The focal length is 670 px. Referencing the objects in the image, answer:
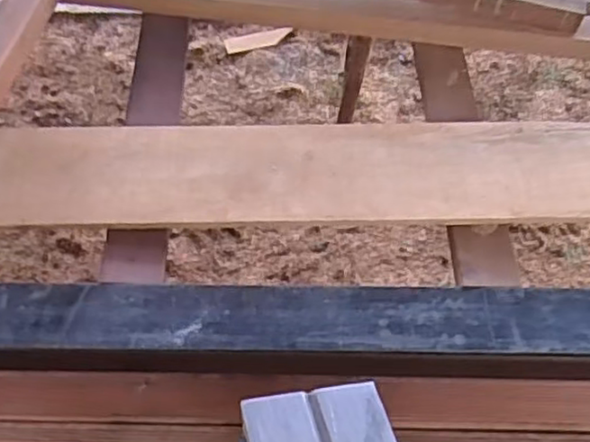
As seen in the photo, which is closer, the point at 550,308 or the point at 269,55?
the point at 550,308

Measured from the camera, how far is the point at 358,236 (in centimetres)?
212.6

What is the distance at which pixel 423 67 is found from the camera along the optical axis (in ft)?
4.02

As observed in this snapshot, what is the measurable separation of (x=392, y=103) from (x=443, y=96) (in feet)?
4.50

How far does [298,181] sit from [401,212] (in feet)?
0.53

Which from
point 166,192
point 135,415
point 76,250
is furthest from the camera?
point 76,250

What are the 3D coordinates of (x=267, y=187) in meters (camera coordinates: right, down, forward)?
(-0.042, -0.050, 1.011)

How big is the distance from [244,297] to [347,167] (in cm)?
26.4

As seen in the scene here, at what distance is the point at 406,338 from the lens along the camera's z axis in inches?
35.53

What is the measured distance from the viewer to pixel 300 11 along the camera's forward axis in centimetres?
134.0

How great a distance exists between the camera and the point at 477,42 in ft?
4.24

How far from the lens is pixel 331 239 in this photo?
6.924 feet

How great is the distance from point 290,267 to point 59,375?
1177 mm

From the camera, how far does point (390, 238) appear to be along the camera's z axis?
2.12 metres

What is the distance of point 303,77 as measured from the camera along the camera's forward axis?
2.59m

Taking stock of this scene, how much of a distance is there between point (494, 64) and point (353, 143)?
1862 mm

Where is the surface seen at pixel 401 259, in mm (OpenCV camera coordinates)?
(328, 120, 2078)

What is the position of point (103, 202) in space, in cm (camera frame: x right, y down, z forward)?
(-28.3, -2.7, 98.4)

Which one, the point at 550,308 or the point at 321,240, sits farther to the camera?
the point at 321,240

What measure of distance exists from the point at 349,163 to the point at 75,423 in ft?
1.79

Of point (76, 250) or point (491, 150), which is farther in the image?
point (76, 250)

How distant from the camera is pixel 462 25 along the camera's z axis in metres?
1.26

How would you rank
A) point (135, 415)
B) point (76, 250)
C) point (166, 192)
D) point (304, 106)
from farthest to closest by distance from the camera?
point (304, 106) > point (76, 250) > point (166, 192) > point (135, 415)
